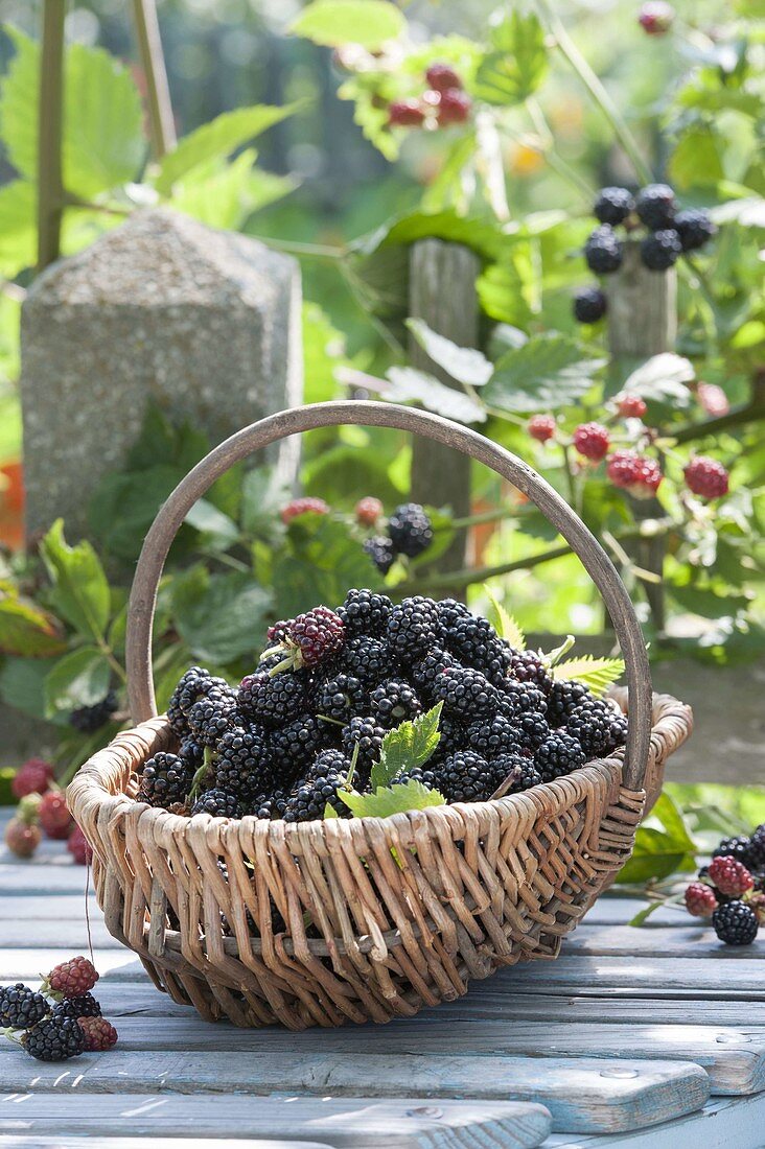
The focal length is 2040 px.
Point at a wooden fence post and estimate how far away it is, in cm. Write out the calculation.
Location: (634, 347)
Edge pixels: (634, 240), (658, 630)
Size in the image = sqrt((658 - 634)^2 + (630 - 240)^2) = 391 px
Actual size ≈ 25.3 cm
Distance from the camera = focal length * actual size / size in the image = 2040 * 25.3 / 391 = 132.0 cm
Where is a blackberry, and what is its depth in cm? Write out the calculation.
Location: (246, 761)
Edge pixels: (241, 801), (248, 724)
Size in the image = sqrt((248 - 241)^2 + (801 - 724)^2) = 77 px
Actual size ≈ 3.1 cm
Distance from the camera = focal length * actual size / size in the image = 2040 * 3.1 / 77 = 82.1 cm
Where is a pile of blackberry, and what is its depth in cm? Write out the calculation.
Location: (362, 703)
Edge pixels: (147, 761), (609, 703)
Size in the image = sqrt((609 - 147)^2 + (761 - 703)^2) = 466 px
Actual size ≈ 19.5 cm
Distance from the camera = focal length * actual size / size in the image = 2040 * 19.5 / 466 = 85.4 cm
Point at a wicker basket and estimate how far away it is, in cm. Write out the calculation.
Location: (363, 871)
Edge pixels: (114, 935), (666, 697)
Size in the image = sqrt((666 - 114)^2 + (935 - 697)^2) = 601 px
Actual size ≈ 23.7 cm
Distance from the camera = focal length * actual size / size in the image = 2040 * 23.7 / 601 = 80.4 cm
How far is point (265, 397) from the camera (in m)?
1.293
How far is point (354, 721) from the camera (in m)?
0.824
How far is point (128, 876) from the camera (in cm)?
80.9
